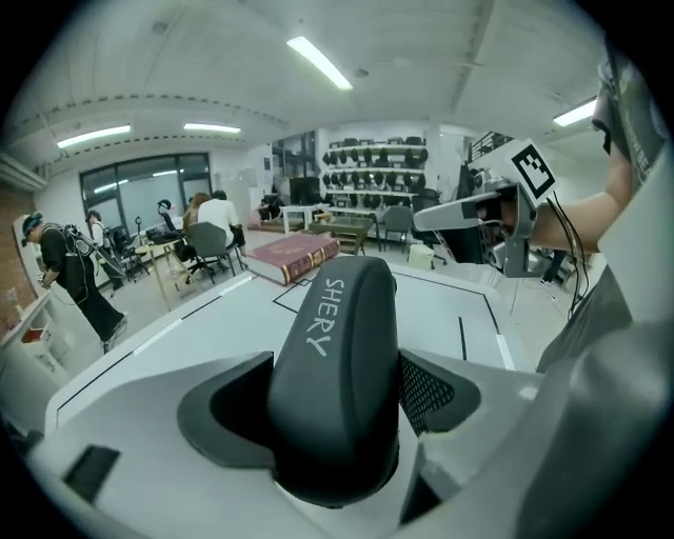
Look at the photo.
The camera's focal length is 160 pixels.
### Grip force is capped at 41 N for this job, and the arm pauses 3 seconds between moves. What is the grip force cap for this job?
The grip force is capped at 41 N.

### whats closer to the camera the point at (479, 211) or the point at (234, 240)
Answer in a sentence.
Comparing the point at (479, 211) with the point at (234, 240), the nearer to the camera is the point at (479, 211).

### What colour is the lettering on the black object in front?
White

### Which is the more distant of the case at (338, 358) and the point at (454, 332)? Answer in a sentence.
Between the case at (338, 358) and the point at (454, 332), the more distant from the lens is the point at (454, 332).

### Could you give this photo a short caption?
A gripper holds a black case above a white table in a busy workroom.

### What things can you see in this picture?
There is a black case, a thick red book, a white table, another gripper with a square marker, chairs, shelves and several people.

### Tell me how far into the scene the point at (347, 147) sits, measured from the camera. Report lengths in inches. Answer in a sentence.
The camera's distance to the point at (347, 147) comes out to 103.0 inches.

